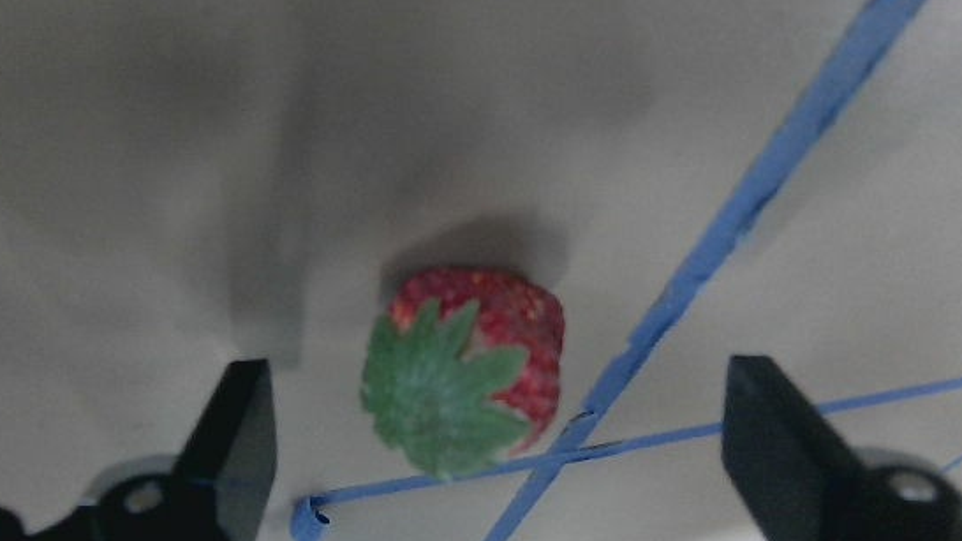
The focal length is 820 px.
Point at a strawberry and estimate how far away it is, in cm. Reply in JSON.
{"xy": [466, 348], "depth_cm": 12.1}
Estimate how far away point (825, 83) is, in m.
0.124
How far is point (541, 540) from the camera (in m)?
0.299
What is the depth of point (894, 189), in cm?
15.5
